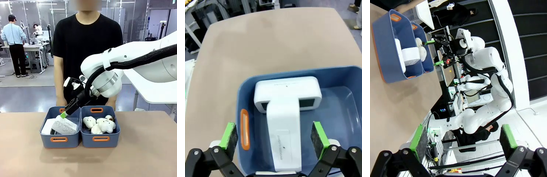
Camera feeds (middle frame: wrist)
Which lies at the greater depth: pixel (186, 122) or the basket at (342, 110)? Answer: pixel (186, 122)
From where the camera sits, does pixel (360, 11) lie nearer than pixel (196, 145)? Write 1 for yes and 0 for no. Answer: 0
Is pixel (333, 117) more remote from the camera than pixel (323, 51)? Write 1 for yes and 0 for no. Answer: 0
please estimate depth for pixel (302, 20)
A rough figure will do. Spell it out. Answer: forty-seven centimetres
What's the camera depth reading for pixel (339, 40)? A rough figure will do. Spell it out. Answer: forty centimetres
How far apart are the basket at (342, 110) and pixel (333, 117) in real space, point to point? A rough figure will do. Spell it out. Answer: three centimetres
